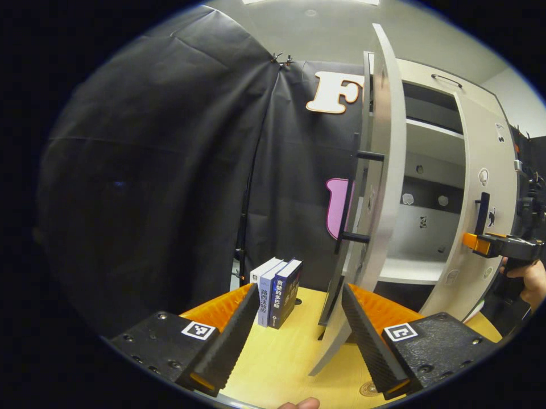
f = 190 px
The actual distance between the spot at (285, 192) and the spot at (198, 125) is close to 46 centimetres.
Seen from the camera, the cabinet @ (429, 170) lies at a depth of 48 centimetres.
The actual distance between the spot at (331, 175) and the cabinet @ (429, 170) is close to 40 centimetres.
The estimated depth of the spot at (331, 175) from the camera is 70 centimetres.
Relative to the camera, the spot at (285, 192) sits at a depth of 77 centimetres.
The camera is separated from the spot at (395, 159) by 12 centimetres.
